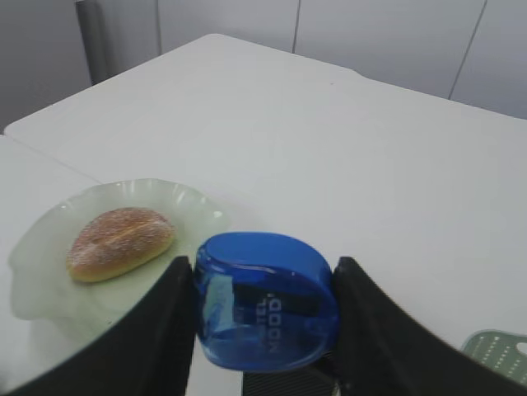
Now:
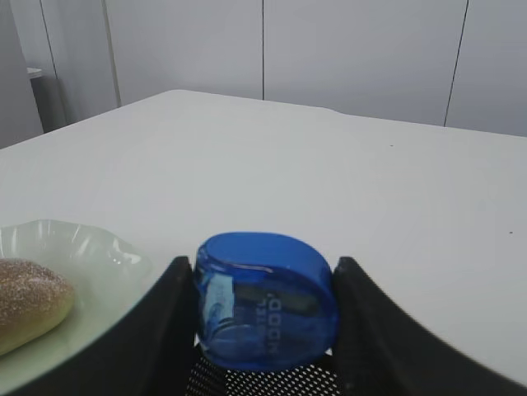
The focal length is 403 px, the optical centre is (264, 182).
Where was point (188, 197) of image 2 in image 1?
[239, 156]
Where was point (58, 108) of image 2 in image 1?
[95, 30]
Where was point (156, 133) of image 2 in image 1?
[204, 86]
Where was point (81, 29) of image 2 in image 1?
out of view
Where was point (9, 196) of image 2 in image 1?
[101, 142]
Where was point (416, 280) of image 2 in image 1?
[402, 239]
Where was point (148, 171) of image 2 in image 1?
[204, 127]
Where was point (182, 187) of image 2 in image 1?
[233, 146]
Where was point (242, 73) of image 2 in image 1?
[277, 25]
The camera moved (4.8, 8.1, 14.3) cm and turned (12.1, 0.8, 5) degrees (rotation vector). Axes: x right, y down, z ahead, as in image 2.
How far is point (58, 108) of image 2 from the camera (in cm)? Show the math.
In image 1: (95, 30)
Lens distortion: small
With the camera's turn undone = (95, 30) rotated by (-12.1, -0.8, -5) degrees = (89, 135)
Disparity in x = 89 - 58 = 31 px
Pixels from centre = 89 - 264 = -175 px
Depth = (focal length · move right - pixels from centre · move ahead) / disparity = (403 · 4.8 - (-175) · 14.3) / 31 = (1934.4 - (-2502.5)) / 31 = 4436.9 / 31 = 143.1 cm
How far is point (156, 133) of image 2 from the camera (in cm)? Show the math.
In image 1: (204, 86)
Lens distortion: small
With the camera's turn undone = (204, 86) rotated by (-12.1, -0.8, -5) degrees = (196, 178)
Disparity in y = 178 - 133 = 45 px
Pixels from centre = 178 - 182 = -4 px
Depth = (focal length · move down - pixels from centre · move ahead) / disparity = (403 · 8.1 - (-4) · 14.3) / 45 = (3264.3 - (-57.2)) / 45 = 3321.5 / 45 = 73.8 cm
